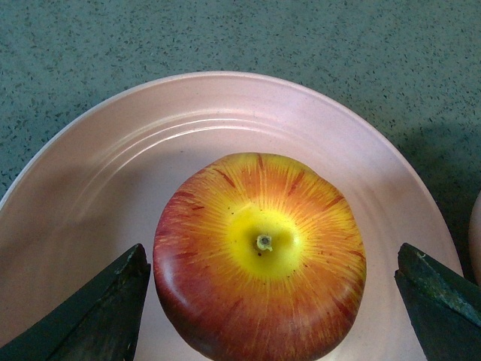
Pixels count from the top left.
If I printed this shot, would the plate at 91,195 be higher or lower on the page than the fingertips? higher
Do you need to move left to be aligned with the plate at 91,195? yep
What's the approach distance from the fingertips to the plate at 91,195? 4.1 cm
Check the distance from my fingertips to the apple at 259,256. 2.1 cm
